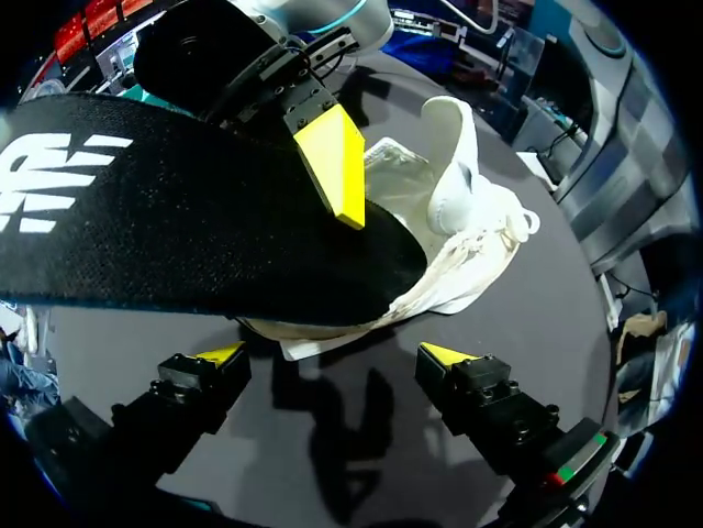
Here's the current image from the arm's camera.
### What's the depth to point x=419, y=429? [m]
0.156 metres.

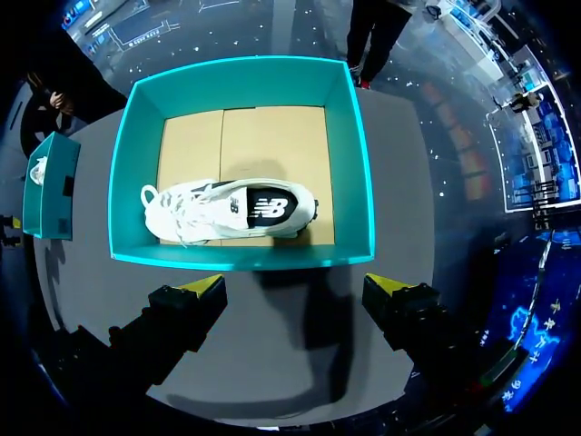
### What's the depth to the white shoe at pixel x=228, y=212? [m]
0.239 metres.

